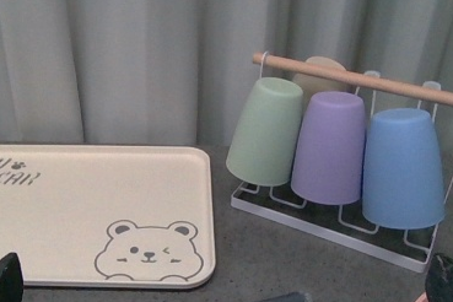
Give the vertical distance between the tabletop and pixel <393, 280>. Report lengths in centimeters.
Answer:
~0 cm.
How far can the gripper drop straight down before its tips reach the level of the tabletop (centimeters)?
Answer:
~29 cm.
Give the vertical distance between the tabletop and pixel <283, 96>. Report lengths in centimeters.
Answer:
~16 cm.
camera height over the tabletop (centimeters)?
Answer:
~36 cm.
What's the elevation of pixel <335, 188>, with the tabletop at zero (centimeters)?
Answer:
~8 cm.
